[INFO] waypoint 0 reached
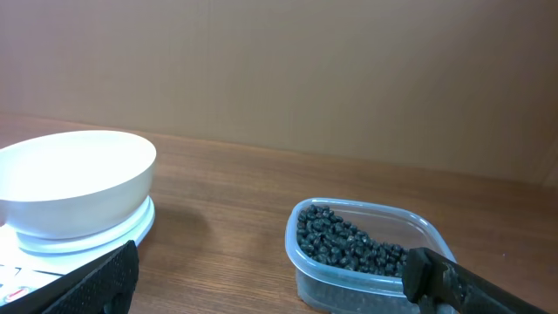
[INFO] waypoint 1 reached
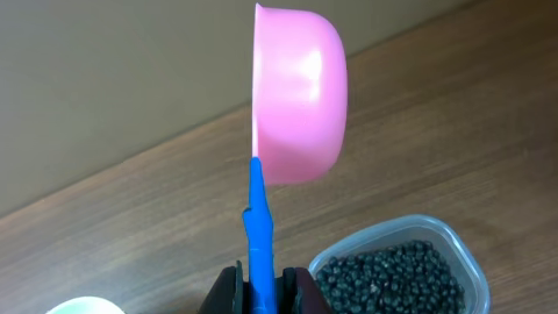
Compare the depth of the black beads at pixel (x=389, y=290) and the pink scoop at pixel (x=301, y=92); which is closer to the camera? pink scoop
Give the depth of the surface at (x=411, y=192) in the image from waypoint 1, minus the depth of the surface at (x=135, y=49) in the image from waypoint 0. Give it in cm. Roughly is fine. -12
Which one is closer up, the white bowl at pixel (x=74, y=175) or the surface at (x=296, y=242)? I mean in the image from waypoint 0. surface at (x=296, y=242)
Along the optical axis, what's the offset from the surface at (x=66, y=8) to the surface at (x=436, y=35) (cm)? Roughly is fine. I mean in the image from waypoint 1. 17
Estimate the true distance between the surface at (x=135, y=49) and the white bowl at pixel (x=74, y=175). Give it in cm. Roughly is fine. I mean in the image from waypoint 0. 34
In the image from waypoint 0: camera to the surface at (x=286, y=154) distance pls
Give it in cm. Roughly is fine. 62
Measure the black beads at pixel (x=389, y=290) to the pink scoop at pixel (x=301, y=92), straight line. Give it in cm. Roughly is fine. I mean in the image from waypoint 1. 31
